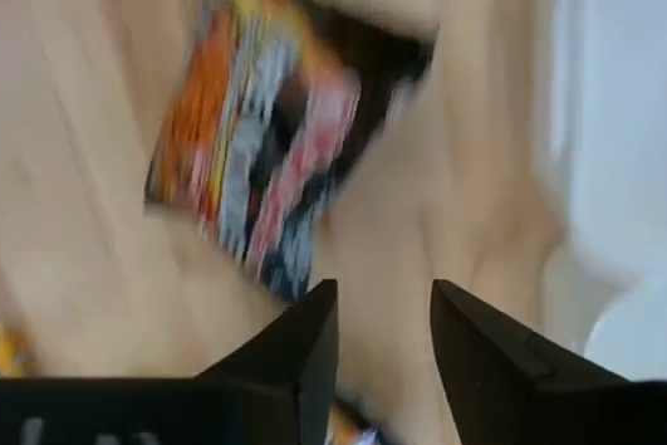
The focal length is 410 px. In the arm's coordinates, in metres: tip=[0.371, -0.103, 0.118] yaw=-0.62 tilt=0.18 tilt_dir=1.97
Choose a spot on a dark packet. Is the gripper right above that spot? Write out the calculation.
Dark packet: at (299, 77)
Spot straight below the gripper: (400, 204)
Gap right in the picture ≈ -0.043 m
Gap up in the picture ≈ 0.063 m
Picture right, in the arm's axes = (cos(yaw), sin(yaw)) = (cos(-0.62), sin(-0.62)) = (0.814, -0.581)
Picture up, in the arm's axes = (-sin(yaw), cos(yaw)) = (0.581, 0.814)
Move = gap right · picture right + gap up · picture up = -0.043 · (0.814, -0.581) + 0.063 · (0.581, 0.814) = (0.002, 0.076) m
New position = tip + move = (0.371, -0.103) + (0.002, 0.076) = (0.373, -0.027) m
Distance to move = √(0.002² + 0.076²) = 0.076 m
Lined up (within 0.02 m)? 0.076 ≥ 0.02, so no
